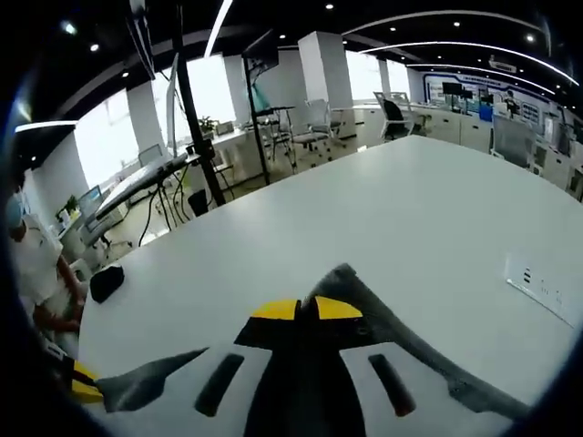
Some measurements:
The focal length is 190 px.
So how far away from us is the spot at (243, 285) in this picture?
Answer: approximately 20cm
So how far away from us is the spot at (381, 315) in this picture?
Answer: approximately 14cm
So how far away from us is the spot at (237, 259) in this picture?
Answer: approximately 24cm
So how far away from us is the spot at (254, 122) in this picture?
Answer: approximately 143cm
